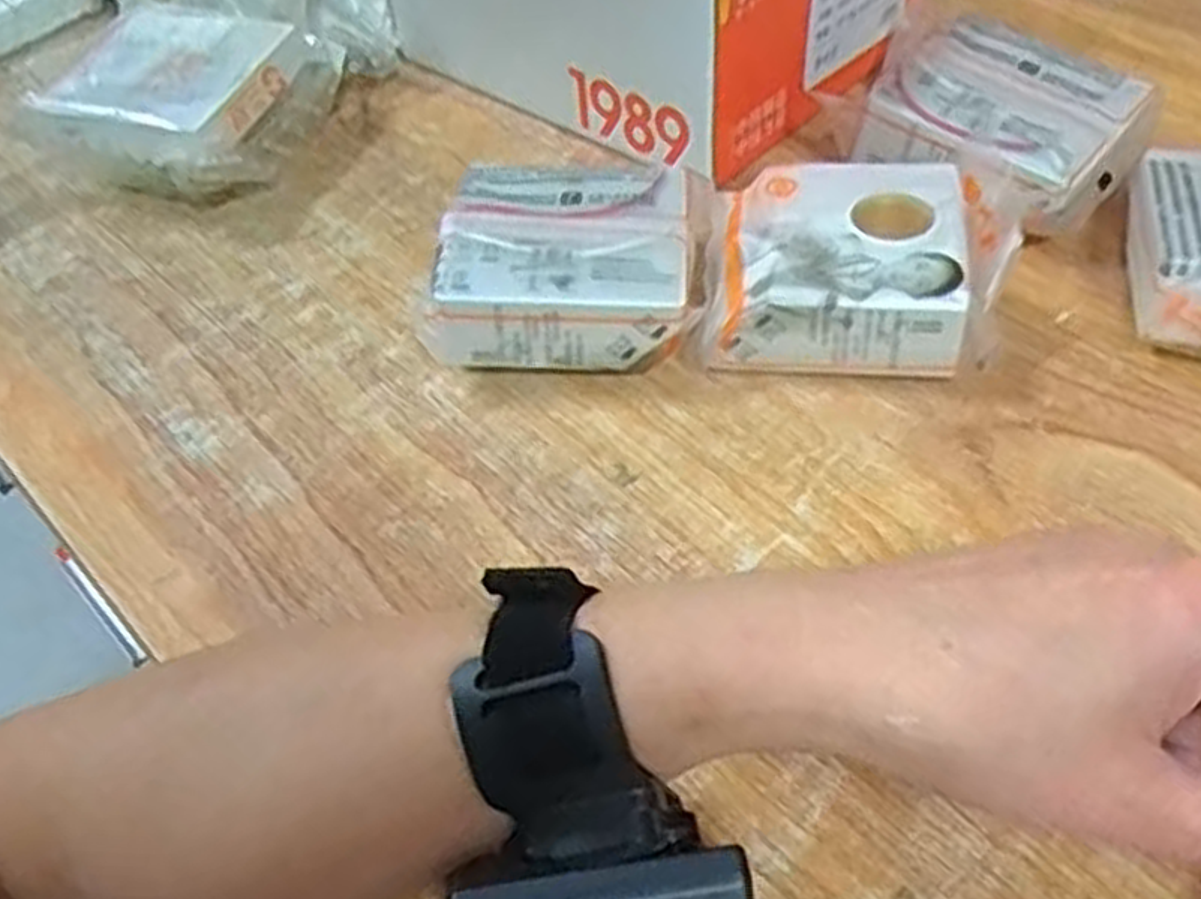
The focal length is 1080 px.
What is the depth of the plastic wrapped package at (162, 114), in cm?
49.0
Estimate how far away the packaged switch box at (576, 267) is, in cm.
40.3
